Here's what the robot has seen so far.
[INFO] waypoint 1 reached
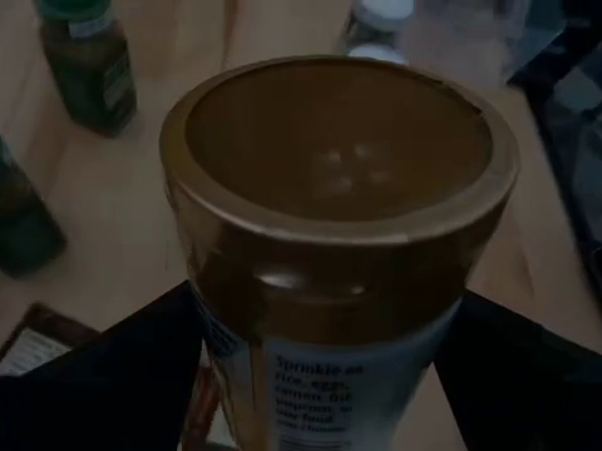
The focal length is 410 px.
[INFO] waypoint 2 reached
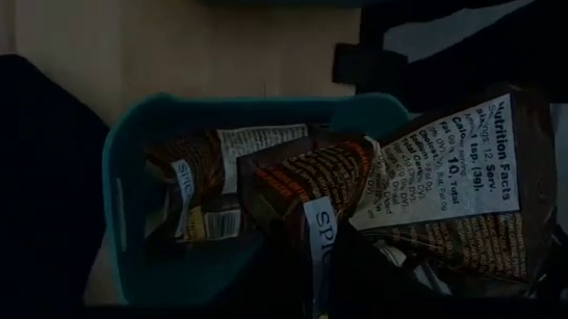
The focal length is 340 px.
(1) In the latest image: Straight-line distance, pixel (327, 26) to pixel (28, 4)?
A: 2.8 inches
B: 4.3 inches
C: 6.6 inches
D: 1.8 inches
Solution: C
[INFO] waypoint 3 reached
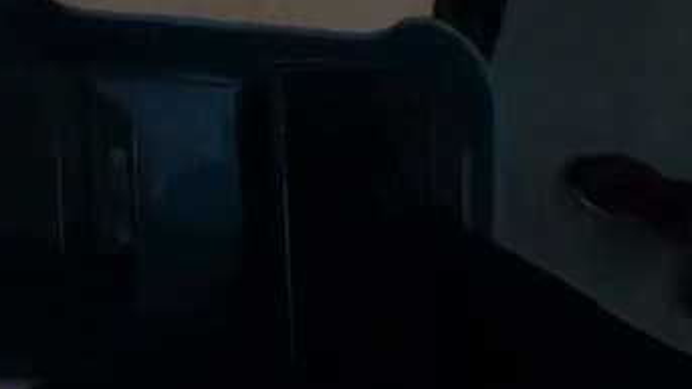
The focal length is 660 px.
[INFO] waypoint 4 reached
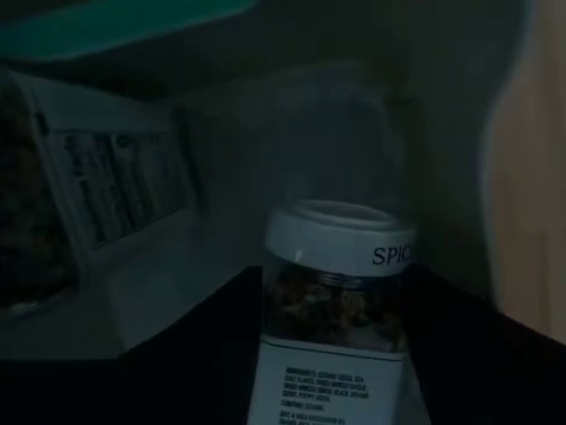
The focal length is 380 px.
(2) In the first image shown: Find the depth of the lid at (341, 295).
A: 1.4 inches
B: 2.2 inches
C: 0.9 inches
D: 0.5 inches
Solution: B
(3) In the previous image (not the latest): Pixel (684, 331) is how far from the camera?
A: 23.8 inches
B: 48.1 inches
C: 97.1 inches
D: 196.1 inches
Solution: B
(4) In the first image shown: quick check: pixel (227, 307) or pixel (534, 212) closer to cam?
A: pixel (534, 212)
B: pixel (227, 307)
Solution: B
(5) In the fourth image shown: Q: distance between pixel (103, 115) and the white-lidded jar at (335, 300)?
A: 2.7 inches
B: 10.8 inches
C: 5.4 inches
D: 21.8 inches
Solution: A
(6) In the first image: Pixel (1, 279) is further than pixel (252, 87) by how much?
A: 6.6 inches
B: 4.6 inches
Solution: A
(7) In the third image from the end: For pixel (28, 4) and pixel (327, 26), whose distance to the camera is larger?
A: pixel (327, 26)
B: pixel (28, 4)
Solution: A
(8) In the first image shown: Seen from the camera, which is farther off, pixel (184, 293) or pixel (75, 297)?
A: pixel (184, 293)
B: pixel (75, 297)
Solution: B
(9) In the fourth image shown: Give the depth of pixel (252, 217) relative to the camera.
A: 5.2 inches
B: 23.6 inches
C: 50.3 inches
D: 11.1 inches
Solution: A
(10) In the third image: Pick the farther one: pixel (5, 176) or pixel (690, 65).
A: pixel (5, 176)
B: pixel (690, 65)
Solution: B
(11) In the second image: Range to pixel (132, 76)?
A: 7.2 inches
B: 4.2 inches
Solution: A
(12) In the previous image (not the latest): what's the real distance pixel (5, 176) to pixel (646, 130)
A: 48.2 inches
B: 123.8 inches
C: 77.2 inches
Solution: A
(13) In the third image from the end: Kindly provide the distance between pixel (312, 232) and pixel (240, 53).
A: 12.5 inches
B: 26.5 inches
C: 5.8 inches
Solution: C
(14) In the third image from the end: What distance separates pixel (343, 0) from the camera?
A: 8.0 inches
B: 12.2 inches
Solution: A
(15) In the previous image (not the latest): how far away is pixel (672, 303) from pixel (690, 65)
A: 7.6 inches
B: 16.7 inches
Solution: B
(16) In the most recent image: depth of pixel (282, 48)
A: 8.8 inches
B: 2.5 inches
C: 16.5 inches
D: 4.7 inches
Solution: D
